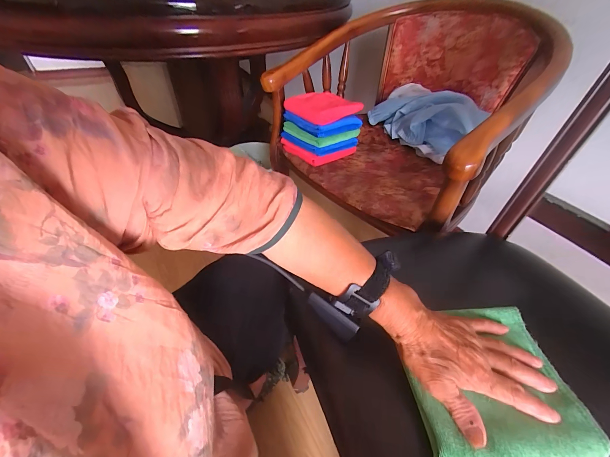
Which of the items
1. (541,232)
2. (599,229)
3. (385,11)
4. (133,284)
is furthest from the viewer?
(385,11)

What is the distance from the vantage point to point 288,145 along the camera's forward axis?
2.832ft

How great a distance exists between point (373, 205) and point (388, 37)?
0.642m

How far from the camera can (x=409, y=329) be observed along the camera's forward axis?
11.05 inches

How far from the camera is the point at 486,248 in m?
0.533

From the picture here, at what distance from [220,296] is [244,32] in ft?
2.476

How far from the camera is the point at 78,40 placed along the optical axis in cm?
79.2

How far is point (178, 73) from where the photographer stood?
4.237ft

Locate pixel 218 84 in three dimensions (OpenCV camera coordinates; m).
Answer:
(-0.412, -0.686, 1.304)

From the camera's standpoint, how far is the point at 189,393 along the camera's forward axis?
0.238 m

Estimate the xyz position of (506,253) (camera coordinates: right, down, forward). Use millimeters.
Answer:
(378, 47, 513)

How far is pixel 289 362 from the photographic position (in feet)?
2.446

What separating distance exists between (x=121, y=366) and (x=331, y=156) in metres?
0.723

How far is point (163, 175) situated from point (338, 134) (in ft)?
2.092

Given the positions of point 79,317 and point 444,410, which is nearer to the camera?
point 79,317

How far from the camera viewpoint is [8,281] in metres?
0.147

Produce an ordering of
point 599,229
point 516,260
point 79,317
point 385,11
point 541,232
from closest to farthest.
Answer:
1. point 79,317
2. point 599,229
3. point 516,260
4. point 541,232
5. point 385,11

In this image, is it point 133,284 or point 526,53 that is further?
point 526,53

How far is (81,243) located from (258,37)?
849 millimetres

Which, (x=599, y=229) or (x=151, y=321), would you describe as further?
(x=599, y=229)

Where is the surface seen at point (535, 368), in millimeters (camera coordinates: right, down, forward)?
(253, 154, 301)

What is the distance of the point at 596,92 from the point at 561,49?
0.261 meters

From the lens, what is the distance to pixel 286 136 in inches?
33.68
